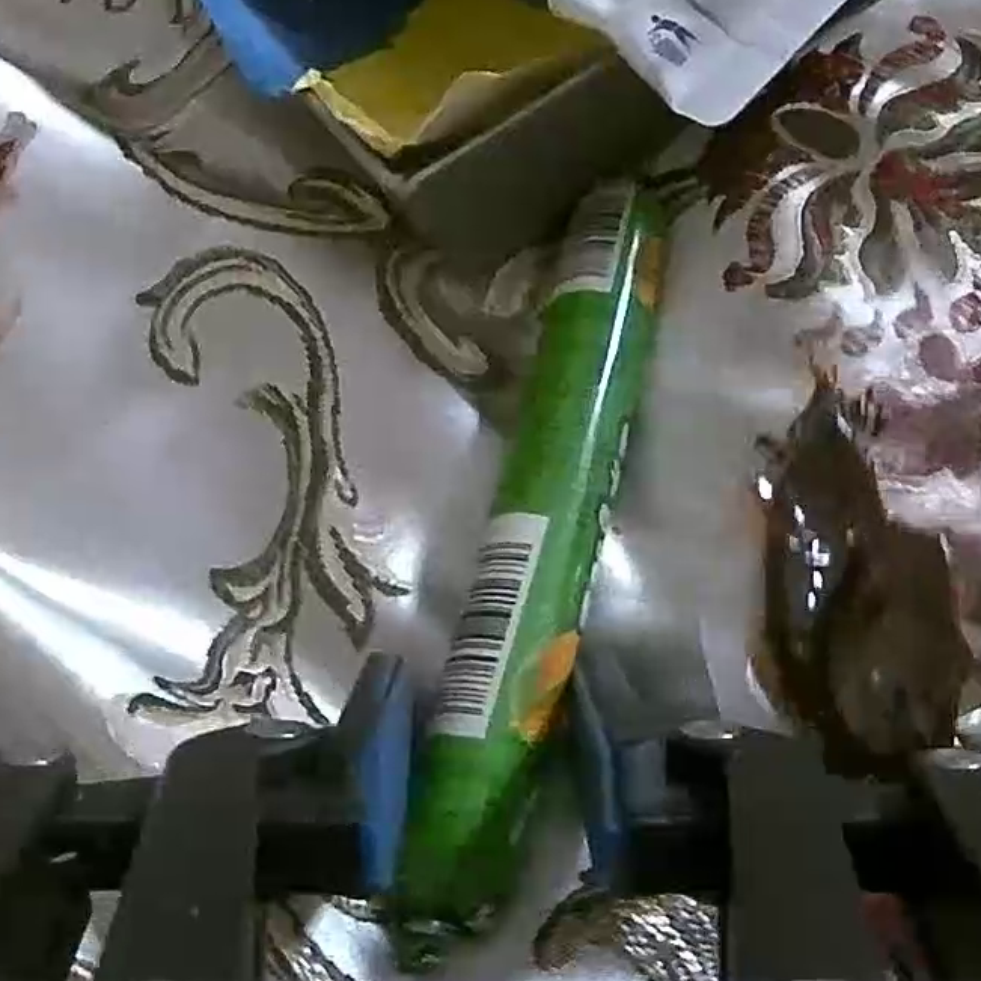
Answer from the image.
**Tell me the width of the long green snack stick seen at (517, 638) in the real world. (in centimeters)**
1.7

**Between the grey box seen at (499, 189) and the long green snack stick seen at (517, 638), which is nearer the lens?**
long green snack stick

